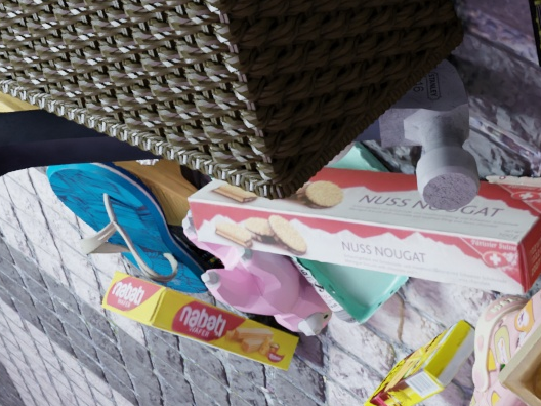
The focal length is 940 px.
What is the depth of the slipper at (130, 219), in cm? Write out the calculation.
Opposite edges: (76, 163), (194, 294)
Actual size across the line of sight: about 18.1 cm
Size in pixels = sqrt((194 - 76)^2 + (294 - 163)^2) = 176 px
Depth = focal length * actual size / size in pixels = 940 * 18.1 / 176 = 96.7 cm
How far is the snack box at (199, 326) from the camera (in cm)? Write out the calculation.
Opposite edges: (108, 289), (293, 355)
Actual size across the line of sight: about 20.8 cm
Size in pixels = sqrt((293 - 108)^2 + (355 - 289)^2) = 196 px
Depth = focal length * actual size / size in pixels = 940 * 20.8 / 196 = 99.8 cm
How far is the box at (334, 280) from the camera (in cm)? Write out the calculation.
Opposite edges: (355, 143), (354, 323)
Actual size across the line of sight: about 14.5 cm
Size in pixels = sqrt((355 - 354)^2 + (323 - 143)^2) = 180 px
Depth = focal length * actual size / size in pixels = 940 * 14.5 / 180 = 75.7 cm
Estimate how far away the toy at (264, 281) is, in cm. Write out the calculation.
Opposite edges: (188, 239), (325, 303)
Actual size across the line of sight: about 13.9 cm
Size in pixels = sqrt((325 - 188)^2 + (303 - 239)^2) = 151 px
Depth = focal length * actual size / size in pixels = 940 * 13.9 / 151 = 86.5 cm
